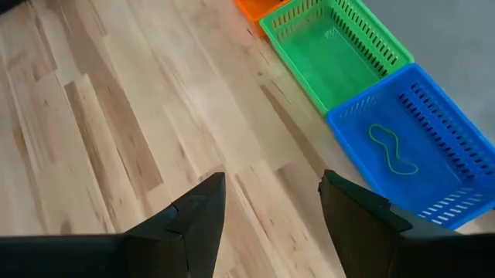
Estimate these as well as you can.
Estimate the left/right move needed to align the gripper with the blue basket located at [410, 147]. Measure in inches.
right: 6.9
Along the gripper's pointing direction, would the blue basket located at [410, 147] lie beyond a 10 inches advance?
no
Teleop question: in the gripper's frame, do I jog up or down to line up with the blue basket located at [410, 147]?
down
